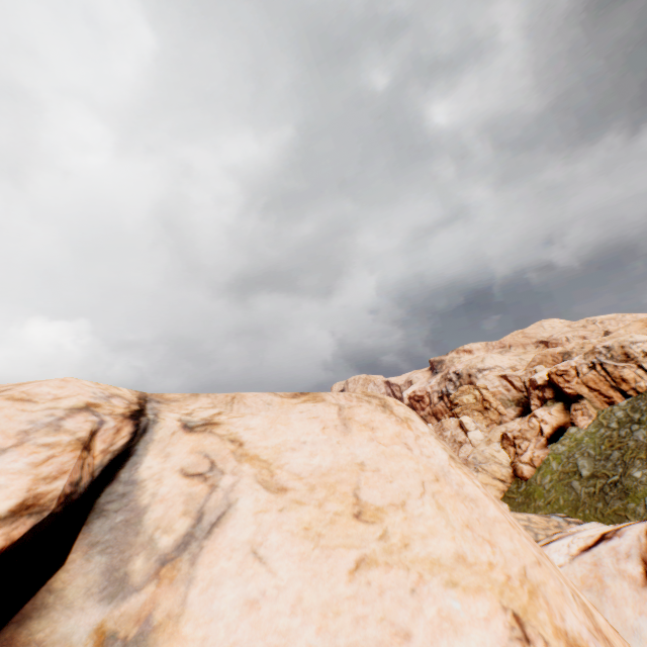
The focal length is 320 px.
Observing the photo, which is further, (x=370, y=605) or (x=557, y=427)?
(x=557, y=427)

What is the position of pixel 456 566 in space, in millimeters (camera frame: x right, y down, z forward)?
(2032, 3717, 4945)

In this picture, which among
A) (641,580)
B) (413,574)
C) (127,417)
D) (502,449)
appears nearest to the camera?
(413,574)

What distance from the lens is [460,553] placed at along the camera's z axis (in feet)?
16.9

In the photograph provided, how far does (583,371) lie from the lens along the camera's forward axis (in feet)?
118

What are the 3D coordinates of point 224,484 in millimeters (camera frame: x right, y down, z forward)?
(-1591, 2603, 5223)

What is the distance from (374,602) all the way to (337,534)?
935 millimetres

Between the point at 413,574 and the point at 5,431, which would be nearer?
the point at 5,431

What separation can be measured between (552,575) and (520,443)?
3834 cm

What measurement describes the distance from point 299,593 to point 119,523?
8.56 feet

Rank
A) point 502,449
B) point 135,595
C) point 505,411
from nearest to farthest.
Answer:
point 135,595 → point 502,449 → point 505,411

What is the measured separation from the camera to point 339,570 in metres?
4.51

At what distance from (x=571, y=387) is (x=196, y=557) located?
43.9m

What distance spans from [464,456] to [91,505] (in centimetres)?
4655

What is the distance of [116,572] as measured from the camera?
156 inches

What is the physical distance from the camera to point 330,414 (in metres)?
7.76

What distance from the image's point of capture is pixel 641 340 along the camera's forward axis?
112 feet

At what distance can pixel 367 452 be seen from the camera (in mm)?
6789

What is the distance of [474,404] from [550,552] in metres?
43.9

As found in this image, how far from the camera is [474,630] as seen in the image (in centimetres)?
427

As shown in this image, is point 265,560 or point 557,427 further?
point 557,427

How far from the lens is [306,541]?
15.6 feet

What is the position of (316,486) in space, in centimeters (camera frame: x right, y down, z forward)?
(-11, 282, 558)
